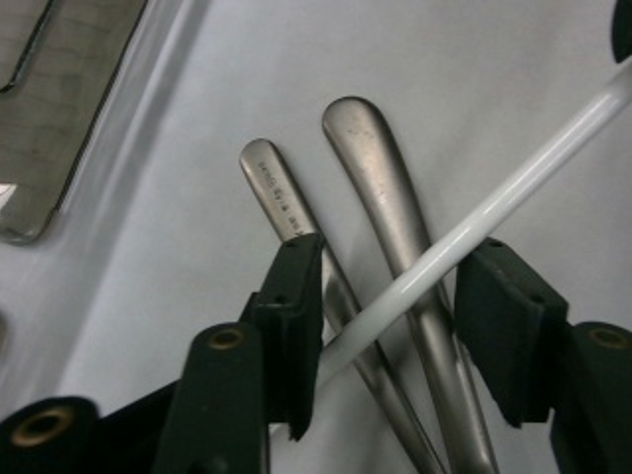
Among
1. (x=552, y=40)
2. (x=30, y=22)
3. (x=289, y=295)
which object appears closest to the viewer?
(x=289, y=295)

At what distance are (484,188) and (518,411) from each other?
0.071 meters

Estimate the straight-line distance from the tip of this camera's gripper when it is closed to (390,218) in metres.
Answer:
0.017

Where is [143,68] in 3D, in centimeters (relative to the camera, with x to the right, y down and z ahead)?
(-6.1, -6.0, 15.7)

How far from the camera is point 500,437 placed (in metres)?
0.106

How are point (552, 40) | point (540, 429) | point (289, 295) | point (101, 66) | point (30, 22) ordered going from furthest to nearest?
point (30, 22), point (101, 66), point (552, 40), point (540, 429), point (289, 295)

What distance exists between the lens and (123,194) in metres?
0.147

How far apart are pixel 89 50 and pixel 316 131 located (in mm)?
77

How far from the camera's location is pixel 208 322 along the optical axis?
0.130 meters

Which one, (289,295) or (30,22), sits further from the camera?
(30,22)

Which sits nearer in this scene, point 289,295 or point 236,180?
point 289,295

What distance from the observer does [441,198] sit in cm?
12.4

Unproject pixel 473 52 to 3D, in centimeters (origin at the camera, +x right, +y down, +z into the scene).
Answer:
(5.0, -5.9, 13.3)

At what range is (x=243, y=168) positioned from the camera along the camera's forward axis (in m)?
0.137

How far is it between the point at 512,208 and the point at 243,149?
0.091 metres

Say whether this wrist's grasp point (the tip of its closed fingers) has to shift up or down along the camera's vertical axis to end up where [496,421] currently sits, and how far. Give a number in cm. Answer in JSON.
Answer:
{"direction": "down", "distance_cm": 4.0}

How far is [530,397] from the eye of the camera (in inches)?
2.63

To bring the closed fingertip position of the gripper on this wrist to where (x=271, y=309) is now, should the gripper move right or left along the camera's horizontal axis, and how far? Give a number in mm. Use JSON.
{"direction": "left", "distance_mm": 27}

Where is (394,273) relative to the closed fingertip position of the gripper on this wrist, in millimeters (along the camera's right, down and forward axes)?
(2, 3, 8)

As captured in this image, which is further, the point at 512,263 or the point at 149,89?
the point at 149,89

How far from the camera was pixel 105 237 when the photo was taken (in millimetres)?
144

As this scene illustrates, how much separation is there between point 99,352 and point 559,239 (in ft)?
0.456

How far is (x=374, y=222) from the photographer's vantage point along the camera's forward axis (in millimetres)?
124

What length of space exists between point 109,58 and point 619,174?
6.52 inches

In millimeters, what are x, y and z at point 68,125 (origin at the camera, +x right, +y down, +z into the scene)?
(-78, -35, 142)

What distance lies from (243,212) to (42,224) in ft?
0.213

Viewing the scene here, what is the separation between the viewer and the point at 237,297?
13.0cm
